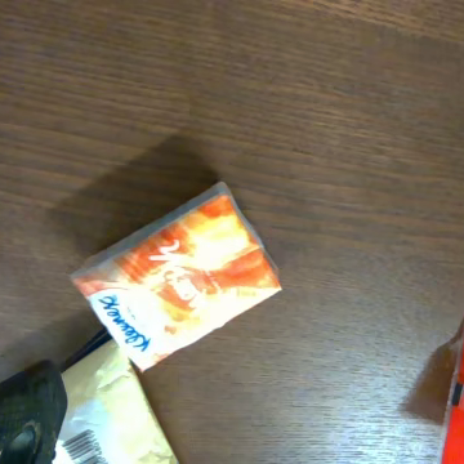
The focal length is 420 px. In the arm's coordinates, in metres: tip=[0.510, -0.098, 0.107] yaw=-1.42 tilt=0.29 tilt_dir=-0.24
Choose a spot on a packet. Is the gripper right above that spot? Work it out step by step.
Packet: pixel (187, 272)
Going straight down, the gripper lands at: (248, 275)
Offset right in the image ≈ -0.026 m
Offset up in the image ≈ 0.003 m
Image right, in the arm's axes = (cos(yaw), sin(yaw)) = (cos(-1.42), sin(-1.42)) = (0.150, -0.989)
Image up, in the arm's axes = (-sin(yaw), cos(yaw)) = (0.989, 0.150)
Move = offset right × image right + offset up × image up = -0.026 × (0.150, -0.989) + 0.003 × (0.989, 0.150) = (-0.001, 0.026) m
Target = tip + move = (0.510, -0.098) + (-0.001, 0.026) = (0.509, -0.072) m
Distance to move = √((-0.001)² + 0.026²) = 0.026 m
Lined up (within 0.02 m)? 0.026 ≥ 0.02, so no
